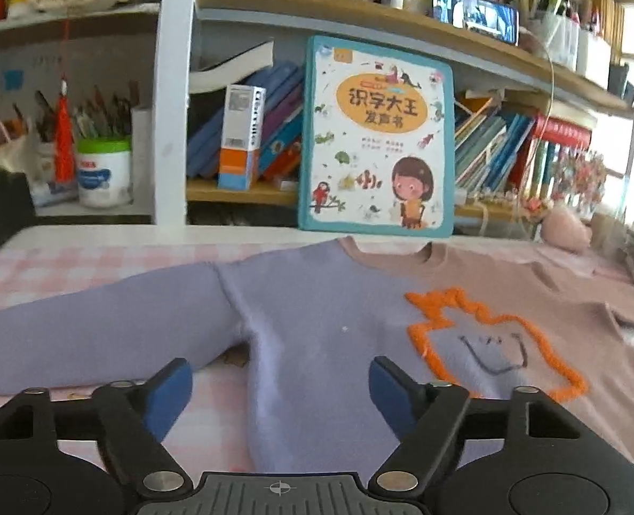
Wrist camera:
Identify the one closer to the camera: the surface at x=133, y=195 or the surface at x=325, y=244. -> I'd say the surface at x=325, y=244.
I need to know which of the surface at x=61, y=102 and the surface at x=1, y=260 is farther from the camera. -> The surface at x=61, y=102.
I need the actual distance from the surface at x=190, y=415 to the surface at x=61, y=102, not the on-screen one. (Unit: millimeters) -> About 455mm, straight-line.
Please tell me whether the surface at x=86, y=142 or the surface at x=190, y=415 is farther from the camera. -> The surface at x=86, y=142 lies farther out.
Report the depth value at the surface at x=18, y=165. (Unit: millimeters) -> Roughly 468mm.
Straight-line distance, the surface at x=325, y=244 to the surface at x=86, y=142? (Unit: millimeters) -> I'd say 377mm.
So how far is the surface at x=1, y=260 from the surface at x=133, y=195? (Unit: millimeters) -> That's roughly 236mm.
